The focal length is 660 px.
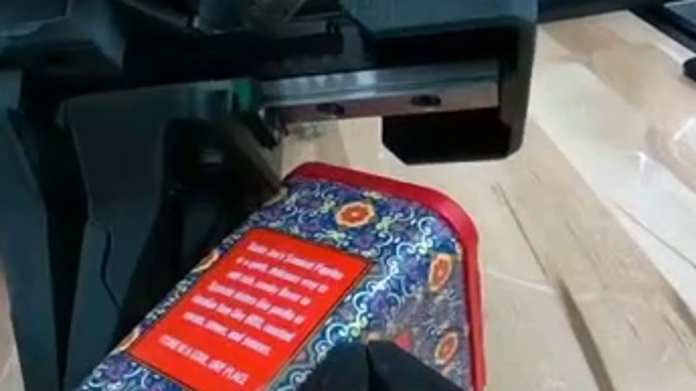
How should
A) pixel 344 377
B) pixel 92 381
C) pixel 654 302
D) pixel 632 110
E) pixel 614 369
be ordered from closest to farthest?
pixel 344 377
pixel 92 381
pixel 614 369
pixel 654 302
pixel 632 110

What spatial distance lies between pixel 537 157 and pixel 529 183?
24 mm

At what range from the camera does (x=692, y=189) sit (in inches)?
10.84

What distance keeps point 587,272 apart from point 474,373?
0.106 meters

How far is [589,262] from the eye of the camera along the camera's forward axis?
0.789ft

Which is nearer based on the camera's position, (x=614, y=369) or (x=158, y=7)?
(x=158, y=7)

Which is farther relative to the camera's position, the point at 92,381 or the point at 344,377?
the point at 92,381

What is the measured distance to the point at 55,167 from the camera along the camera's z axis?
0.133 metres

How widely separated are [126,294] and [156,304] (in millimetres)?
10

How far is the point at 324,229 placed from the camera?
12.9cm

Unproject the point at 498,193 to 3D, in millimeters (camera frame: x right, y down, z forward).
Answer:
(63, 0, 285)

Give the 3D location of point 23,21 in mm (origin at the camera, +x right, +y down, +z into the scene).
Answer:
(-65, -35, 128)

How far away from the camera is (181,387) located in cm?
10.4

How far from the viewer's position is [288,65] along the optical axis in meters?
0.132

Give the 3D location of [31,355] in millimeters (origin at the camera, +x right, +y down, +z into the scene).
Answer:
(-62, 31, 120)

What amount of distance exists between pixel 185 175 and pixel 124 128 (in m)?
0.016

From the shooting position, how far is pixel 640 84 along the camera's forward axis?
1.207 ft

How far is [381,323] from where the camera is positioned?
114mm

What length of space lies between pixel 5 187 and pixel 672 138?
28.5 centimetres

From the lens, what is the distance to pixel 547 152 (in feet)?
1.031

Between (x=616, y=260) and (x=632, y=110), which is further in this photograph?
(x=632, y=110)

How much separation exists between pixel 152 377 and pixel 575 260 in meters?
0.178

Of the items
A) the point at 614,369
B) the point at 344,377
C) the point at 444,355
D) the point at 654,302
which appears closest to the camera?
the point at 344,377
